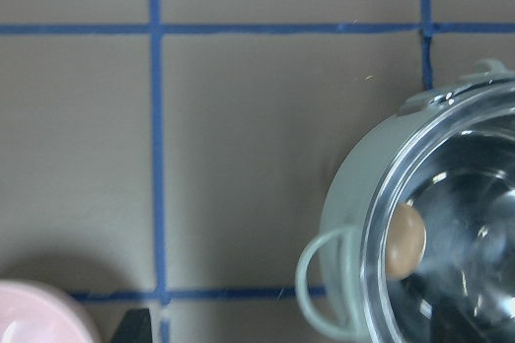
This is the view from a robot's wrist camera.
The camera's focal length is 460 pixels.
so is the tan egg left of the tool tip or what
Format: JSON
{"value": false}

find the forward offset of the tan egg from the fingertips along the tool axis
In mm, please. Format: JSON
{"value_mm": 172}

